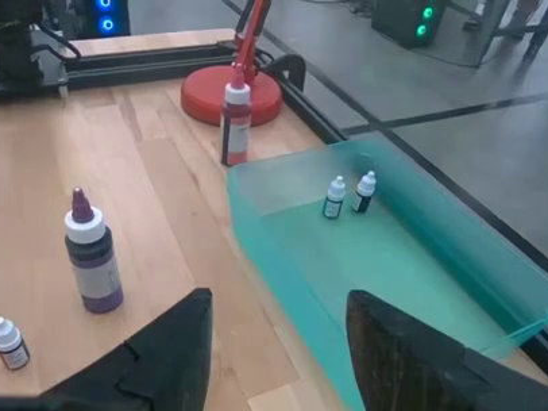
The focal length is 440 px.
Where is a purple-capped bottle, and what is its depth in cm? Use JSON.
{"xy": [91, 253], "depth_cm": 32.7}
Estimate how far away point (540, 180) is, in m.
2.045
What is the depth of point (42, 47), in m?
0.631
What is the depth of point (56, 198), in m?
0.480
